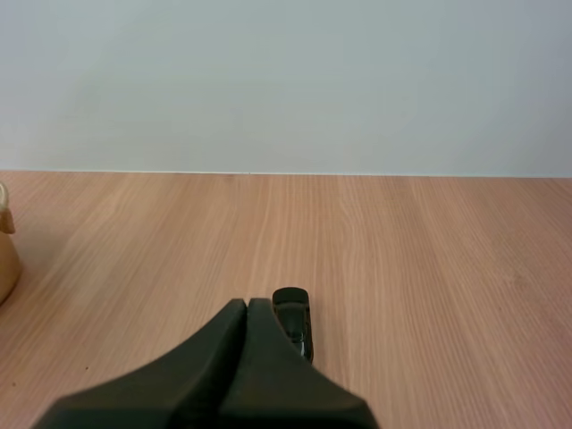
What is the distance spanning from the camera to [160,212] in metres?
0.372

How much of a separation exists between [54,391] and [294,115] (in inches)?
12.47

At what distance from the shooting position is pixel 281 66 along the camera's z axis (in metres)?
0.348

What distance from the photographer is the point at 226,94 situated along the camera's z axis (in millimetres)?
371

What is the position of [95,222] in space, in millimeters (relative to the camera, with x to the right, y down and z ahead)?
(-203, 4, 361)

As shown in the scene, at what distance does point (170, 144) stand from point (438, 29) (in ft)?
1.014

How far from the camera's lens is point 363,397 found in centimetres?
21.0

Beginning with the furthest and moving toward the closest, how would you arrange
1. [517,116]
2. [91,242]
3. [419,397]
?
[517,116] > [91,242] > [419,397]

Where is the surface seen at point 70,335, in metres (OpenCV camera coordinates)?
(-0.160, 0.086, 0.251)

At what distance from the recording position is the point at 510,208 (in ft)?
1.180

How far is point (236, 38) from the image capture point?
335mm

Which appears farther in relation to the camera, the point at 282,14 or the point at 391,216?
the point at 391,216

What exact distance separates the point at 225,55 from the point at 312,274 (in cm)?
23.2

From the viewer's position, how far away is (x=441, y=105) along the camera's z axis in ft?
1.183

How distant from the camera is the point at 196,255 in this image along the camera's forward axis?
31.8 centimetres

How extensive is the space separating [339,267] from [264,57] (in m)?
0.219

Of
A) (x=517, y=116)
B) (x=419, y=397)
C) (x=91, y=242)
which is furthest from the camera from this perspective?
(x=517, y=116)

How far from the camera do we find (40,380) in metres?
0.225

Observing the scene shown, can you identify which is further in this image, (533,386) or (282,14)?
(282,14)

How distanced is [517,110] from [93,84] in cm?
45.4

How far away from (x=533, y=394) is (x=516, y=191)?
9.68 inches

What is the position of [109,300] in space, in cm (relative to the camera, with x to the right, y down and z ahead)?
(-14.4, 6.7, 27.7)

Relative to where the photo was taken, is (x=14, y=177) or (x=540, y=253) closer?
(x=540, y=253)
